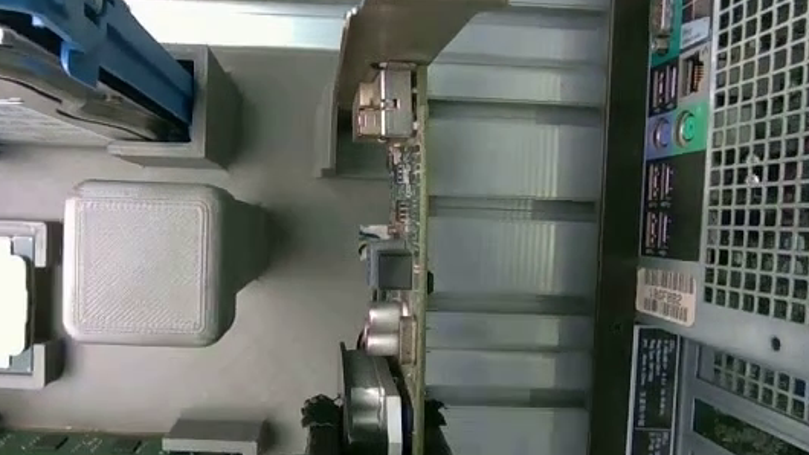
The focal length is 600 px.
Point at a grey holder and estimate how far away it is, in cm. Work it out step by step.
Pixel: (162, 255)
Edges: (162, 344), (167, 183)
Size in pixels = √((167 − 162)² + (344 − 183)²) = 161 px
Real size ≈ 2.8 cm
Depth = focal length × real size ÷ size in pixels = 600 × 2.8 ÷ 161 = 10.4 cm
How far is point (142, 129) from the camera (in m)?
0.186
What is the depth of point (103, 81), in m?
0.135
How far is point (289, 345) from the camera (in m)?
0.246
